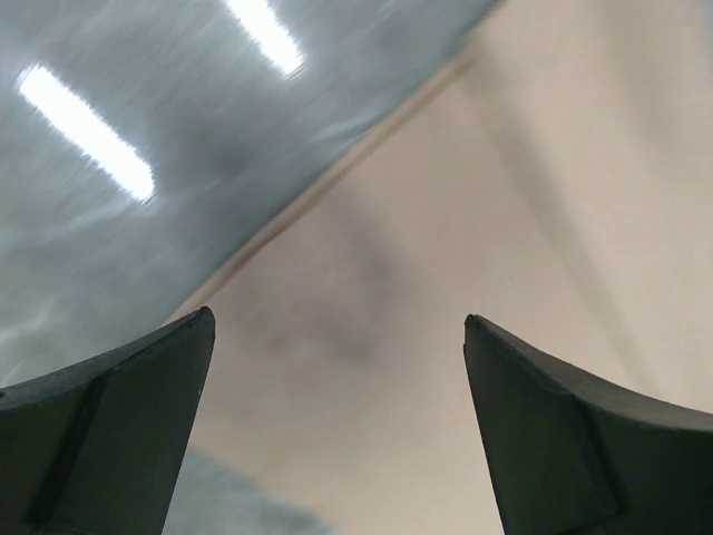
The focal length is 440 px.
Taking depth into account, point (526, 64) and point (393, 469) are 24.7cm apart.
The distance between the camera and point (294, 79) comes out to 18.1cm.
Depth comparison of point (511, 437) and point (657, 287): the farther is point (657, 287).
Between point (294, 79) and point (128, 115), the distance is 6.8cm.
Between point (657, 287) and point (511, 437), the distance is 24.4cm.
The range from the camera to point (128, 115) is 17.1cm.
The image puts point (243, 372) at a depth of 22.7cm.
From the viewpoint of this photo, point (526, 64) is 20.4cm away.
